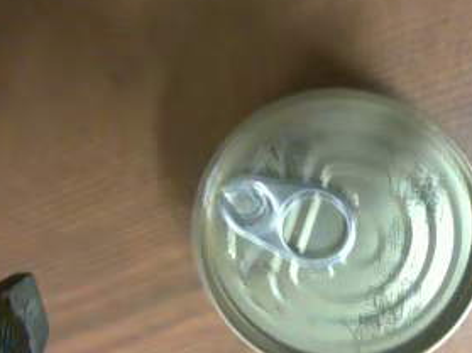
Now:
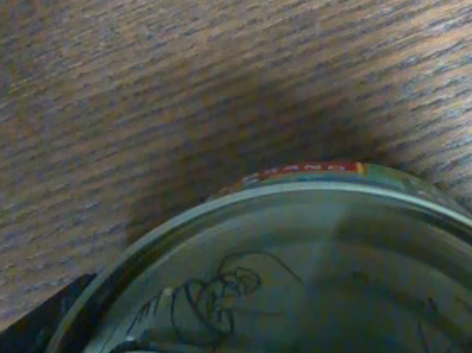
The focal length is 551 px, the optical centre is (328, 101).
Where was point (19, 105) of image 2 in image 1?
[165, 64]
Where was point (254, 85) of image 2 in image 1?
[306, 52]
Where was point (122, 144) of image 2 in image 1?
[228, 87]
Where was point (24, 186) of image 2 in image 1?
[169, 112]
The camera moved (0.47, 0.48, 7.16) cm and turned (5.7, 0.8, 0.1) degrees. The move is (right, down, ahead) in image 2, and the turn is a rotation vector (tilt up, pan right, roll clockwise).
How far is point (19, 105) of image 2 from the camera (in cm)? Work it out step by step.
Same point in image 1: (165, 64)
Lens distortion: small
With the camera's turn undone = (165, 64) rotated by (-5.7, -0.8, -0.1) degrees = (157, 119)
Parallax in x = 157 − 19 = 138 px
Pixels from centre = 157 − 328 = -171 px
Depth = (focal length × move right − pixels from centre × move ahead) ÷ parallax = (551 × 0.47 − (-171) × 7.16) ÷ 138 = (258.97 − (-1224.36)) ÷ 138 = 1483.33 ÷ 138 = 10.7 cm
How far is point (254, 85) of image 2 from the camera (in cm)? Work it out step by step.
Same point in image 1: (306, 52)
Lens distortion: small
With the camera's turn undone = (306, 52) rotated by (-5.7, -0.8, -0.1) degrees = (298, 107)
Parallax in x = 298 − 254 = 44 px
Pixels from centre = 298 − 328 = -30 px
Depth = (focal length × move right − pixels from centre × move ahead) ÷ parallax = (551 × 0.47 − (-30) × 7.16) ÷ 44 = (258.97 − (-214.8)) ÷ 44 = 473.77 ÷ 44 = 10.8 cm
